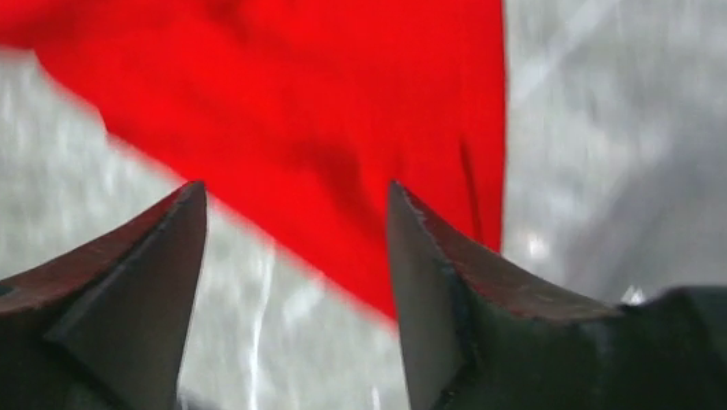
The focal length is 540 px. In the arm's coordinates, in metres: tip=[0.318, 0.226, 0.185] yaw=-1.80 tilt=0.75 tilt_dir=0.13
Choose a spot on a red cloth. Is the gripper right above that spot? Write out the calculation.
Red cloth: at (282, 29)
Where the gripper would land: (401, 109)
Error right in the picture ≈ -0.071 m
Error up in the picture ≈ 0.045 m
Picture right, in the arm's axes = (cos(yaw), sin(yaw)) = (cos(-1.80), sin(-1.80)) = (-0.227, -0.974)
Picture up, in the arm's axes = (-sin(yaw), cos(yaw)) = (0.974, -0.227)
Move = error right · picture right + error up · picture up = -0.071 · (-0.227, -0.974) + 0.045 · (0.974, -0.227) = (0.060, 0.059) m
Goal = tip + move = (0.318, 0.226) + (0.060, 0.059) = (0.378, 0.285) m
Length of the move = √(0.060² + 0.059²) = 0.084 m
Lined up (within 0.02 m)? 0.084 ≥ 0.02, so no
